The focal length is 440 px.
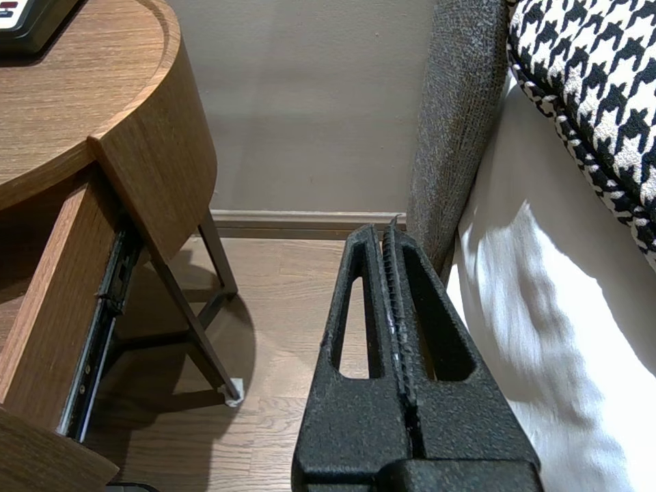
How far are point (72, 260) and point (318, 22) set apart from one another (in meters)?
0.614

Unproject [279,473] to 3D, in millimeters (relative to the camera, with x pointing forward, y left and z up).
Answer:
(865, 97, -456)

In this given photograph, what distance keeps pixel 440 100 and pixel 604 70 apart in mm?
309

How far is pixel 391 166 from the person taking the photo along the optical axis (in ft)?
3.516

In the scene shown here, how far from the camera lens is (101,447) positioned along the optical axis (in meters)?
0.901

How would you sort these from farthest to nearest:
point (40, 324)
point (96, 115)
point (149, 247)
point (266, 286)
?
point (266, 286), point (149, 247), point (96, 115), point (40, 324)

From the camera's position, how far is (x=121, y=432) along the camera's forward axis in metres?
0.927

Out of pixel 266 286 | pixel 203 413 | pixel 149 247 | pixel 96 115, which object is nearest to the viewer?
pixel 96 115

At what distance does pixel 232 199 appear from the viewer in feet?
3.795

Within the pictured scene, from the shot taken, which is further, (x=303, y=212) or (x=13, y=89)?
(x=303, y=212)

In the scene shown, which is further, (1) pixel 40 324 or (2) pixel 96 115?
(2) pixel 96 115

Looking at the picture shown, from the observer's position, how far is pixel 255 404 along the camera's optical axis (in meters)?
0.961

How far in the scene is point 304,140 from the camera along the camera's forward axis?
0.995 meters

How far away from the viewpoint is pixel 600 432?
1.059 ft

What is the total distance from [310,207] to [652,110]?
962 millimetres

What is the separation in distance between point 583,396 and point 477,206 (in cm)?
31.3

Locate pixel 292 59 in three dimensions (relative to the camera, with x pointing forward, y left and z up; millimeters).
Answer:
(824, 68, 354)

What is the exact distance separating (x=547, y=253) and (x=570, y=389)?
0.121m

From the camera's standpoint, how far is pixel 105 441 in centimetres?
91.4

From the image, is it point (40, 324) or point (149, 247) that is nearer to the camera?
point (40, 324)

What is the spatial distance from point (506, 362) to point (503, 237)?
0.453 feet

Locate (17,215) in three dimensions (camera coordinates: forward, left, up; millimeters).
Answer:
(479, 345, 34)

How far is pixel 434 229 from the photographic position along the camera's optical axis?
73.2 centimetres
